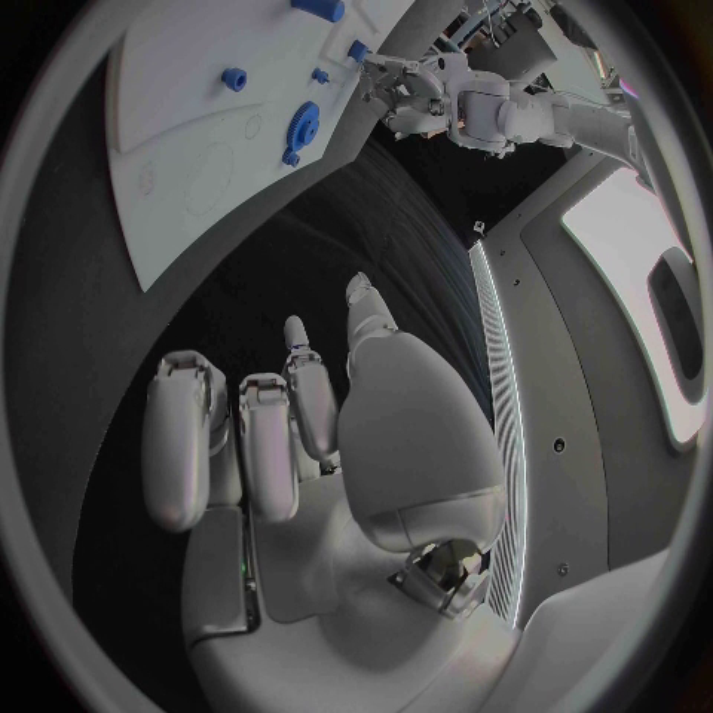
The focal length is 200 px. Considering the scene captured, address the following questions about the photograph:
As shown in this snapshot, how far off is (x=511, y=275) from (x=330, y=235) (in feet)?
7.32

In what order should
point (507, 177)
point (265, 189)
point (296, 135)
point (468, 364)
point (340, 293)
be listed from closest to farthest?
point (296, 135), point (265, 189), point (340, 293), point (468, 364), point (507, 177)

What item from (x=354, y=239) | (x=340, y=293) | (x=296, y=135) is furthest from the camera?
(x=354, y=239)

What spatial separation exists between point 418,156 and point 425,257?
1877mm

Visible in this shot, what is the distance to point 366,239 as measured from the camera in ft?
3.21

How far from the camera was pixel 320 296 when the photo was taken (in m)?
0.67

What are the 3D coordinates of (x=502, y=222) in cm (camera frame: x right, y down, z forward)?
(239.4, -170.5, 235.5)

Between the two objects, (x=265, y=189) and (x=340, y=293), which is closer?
(x=265, y=189)

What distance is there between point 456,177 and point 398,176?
117.0 cm

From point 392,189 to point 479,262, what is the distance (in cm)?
175.5

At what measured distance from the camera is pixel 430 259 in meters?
1.46

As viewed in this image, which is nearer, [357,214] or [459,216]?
[357,214]

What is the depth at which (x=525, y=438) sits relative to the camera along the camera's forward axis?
1.05m

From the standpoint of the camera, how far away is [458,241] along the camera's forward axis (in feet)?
8.37

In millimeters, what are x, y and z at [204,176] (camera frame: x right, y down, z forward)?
(-131, -129, 121)

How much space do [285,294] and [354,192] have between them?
875 millimetres

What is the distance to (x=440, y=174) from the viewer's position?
7.498ft

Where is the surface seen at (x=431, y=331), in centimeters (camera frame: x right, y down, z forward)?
(45.6, -11.2, 108.0)

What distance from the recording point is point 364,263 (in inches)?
35.31

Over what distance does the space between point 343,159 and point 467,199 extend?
9.751 ft

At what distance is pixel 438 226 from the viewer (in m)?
2.08

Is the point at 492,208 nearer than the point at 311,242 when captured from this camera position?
No

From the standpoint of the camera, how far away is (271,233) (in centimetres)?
62.9
